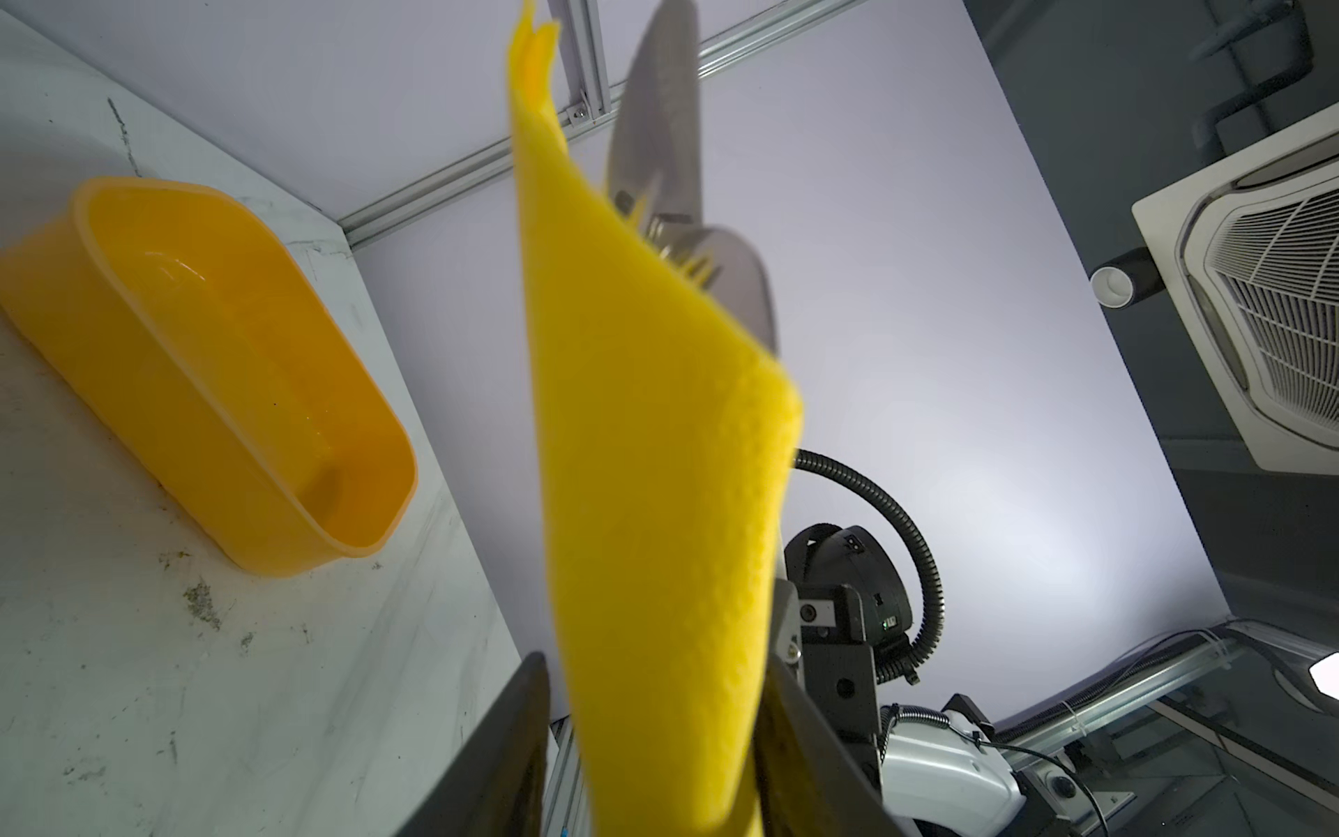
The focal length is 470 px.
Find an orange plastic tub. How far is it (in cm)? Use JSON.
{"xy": [155, 291], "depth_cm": 31.8}
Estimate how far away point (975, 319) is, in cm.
68.6
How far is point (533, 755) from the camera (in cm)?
8.0
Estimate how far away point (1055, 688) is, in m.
0.69
